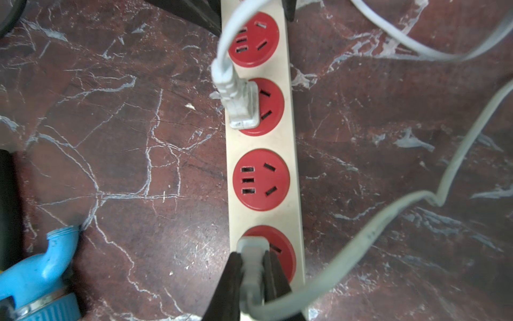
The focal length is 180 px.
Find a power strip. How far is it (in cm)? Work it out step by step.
Pixel: (282, 217)
Opposite edges: (226, 150), (295, 144)
Size in pixels = √((295 − 226)² + (150 − 144)²) = 69 px
Real size ≈ 4.6 cm
Distance = focal length × real size / size in pixels = 180 × 4.6 / 69 = 12.0 cm
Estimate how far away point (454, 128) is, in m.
0.129
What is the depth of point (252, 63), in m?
0.124
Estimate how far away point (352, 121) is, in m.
0.141
